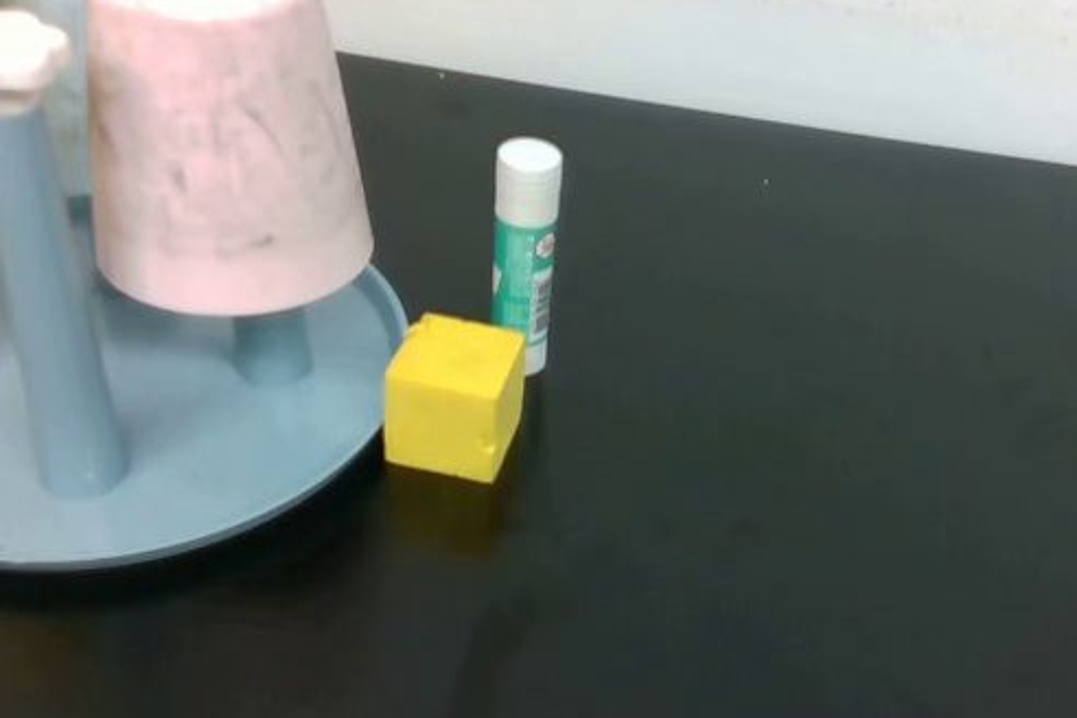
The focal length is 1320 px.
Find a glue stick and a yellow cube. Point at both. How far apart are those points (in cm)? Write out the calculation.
Glue stick: at (528, 160), depth ≈ 38.3 cm
Yellow cube: at (454, 384), depth ≈ 36.6 cm
Gap in the image plane ≈ 6.8 cm
Depth gap = 38.3 - 36.6 = 1.7 cm
Total distance = √(gap in the image plane² + depth gap²) = √(6.8² + 1.7²) = 7.0 cm
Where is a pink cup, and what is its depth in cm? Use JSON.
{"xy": [226, 171], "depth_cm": 31.6}
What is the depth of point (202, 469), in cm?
36.2
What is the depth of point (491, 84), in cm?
55.6
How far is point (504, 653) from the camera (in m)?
0.338
